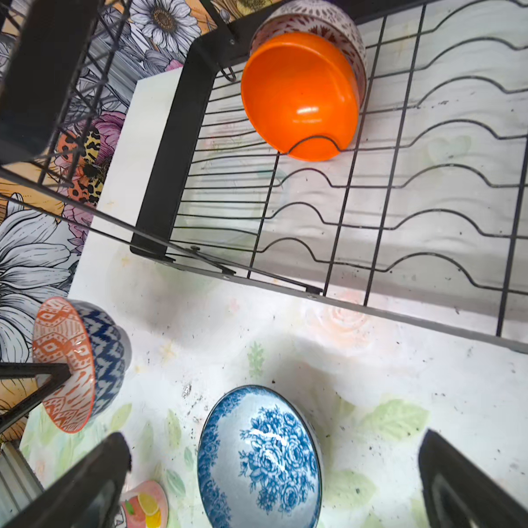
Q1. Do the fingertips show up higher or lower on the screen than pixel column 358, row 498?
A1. higher

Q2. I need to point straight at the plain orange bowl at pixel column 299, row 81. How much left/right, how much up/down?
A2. right 28mm, up 117mm

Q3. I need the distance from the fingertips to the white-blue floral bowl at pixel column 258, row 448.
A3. approx. 194mm

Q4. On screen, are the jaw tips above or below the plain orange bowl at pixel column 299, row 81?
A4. below

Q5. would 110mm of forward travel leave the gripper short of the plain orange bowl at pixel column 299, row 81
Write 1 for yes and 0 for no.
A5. 1

